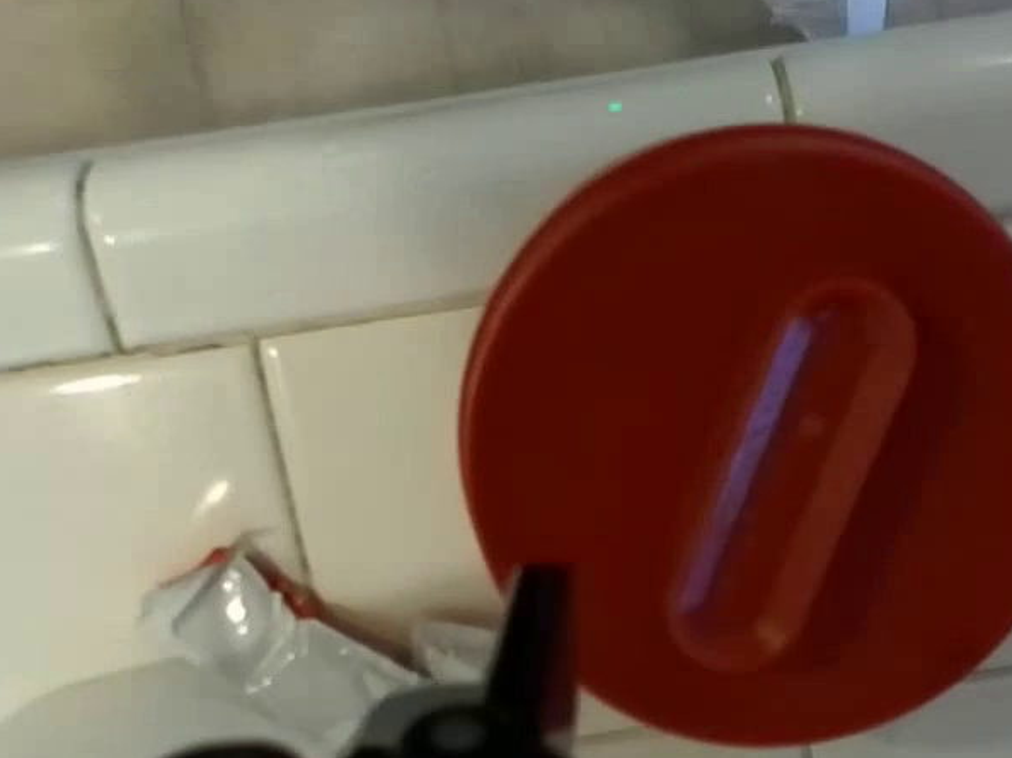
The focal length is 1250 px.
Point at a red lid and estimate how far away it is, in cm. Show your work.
Position in the image: (770, 435)
Opposite edges: (578, 192), (966, 671)
Size in the image = √((966 − 578)² + (671 − 192)²) = 616 px
Physical size ≈ 11.6 cm
Distance = focal length × physical size / size in the image = 1250 × 11.6 / 616 = 23.5 cm
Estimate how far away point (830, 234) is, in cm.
21.5
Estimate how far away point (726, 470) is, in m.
0.22
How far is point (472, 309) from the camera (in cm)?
28.4
